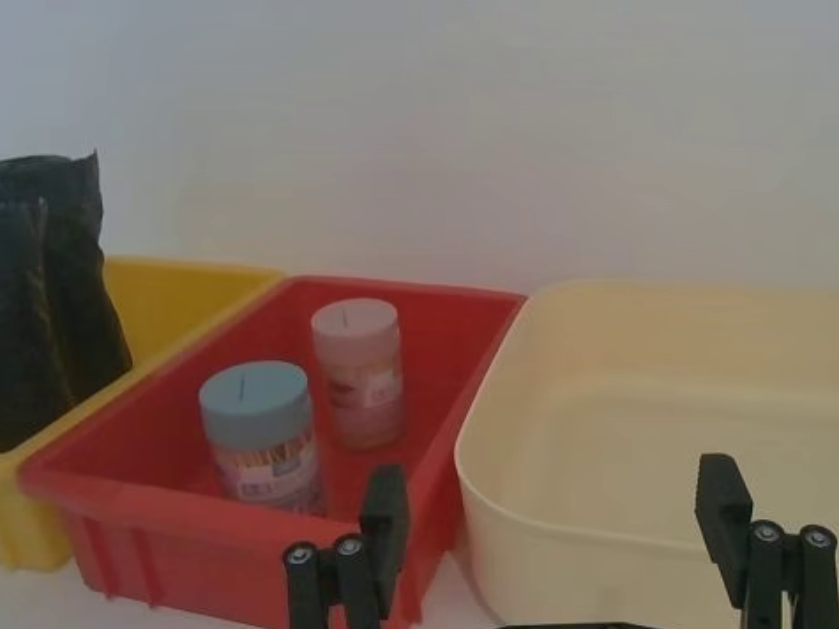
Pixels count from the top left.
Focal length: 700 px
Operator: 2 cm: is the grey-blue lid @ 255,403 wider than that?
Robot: yes
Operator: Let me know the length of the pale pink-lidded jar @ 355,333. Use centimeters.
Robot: about 8 cm
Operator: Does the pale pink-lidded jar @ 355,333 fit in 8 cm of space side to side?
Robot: yes
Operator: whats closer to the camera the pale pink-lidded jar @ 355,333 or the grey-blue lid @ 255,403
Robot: the grey-blue lid
